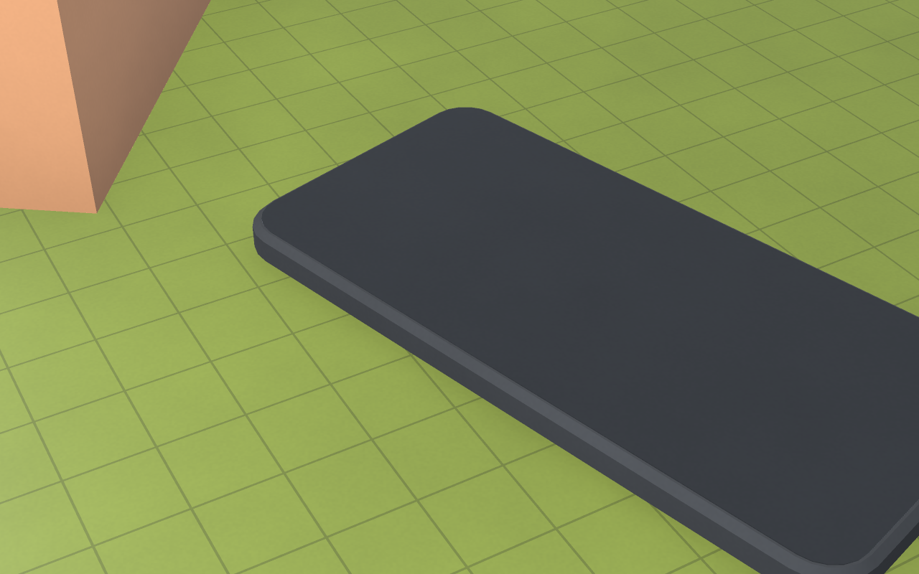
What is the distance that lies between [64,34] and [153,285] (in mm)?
54

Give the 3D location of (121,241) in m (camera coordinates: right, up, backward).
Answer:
(-0.073, 0.010, -0.303)

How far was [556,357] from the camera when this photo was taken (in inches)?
10.25

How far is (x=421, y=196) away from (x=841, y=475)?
0.111 meters

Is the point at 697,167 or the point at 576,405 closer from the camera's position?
the point at 576,405

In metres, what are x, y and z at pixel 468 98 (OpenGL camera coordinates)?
(0.002, 0.048, -0.353)

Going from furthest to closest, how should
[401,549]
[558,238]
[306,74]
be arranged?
[306,74], [558,238], [401,549]

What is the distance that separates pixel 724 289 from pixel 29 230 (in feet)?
0.494

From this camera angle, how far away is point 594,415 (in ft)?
0.813

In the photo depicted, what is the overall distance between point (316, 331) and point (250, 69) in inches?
4.37

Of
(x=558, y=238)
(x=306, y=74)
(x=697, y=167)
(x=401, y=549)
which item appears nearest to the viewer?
(x=401, y=549)

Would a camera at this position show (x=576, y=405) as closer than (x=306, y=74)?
Yes

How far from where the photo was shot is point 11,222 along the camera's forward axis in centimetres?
30.9

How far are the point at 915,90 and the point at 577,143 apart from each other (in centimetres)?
9.2

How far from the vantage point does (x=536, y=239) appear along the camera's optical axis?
0.952ft

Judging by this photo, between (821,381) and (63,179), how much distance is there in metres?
0.167

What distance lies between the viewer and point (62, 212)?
0.312 meters

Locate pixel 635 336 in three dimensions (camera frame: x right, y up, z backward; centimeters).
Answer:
(3.3, -0.9, -26.5)

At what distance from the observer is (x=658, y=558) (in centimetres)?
23.2

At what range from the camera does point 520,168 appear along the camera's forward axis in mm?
312

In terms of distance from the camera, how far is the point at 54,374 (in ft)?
0.880

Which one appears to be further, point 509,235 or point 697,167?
point 697,167

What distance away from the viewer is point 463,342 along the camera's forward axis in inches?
10.38
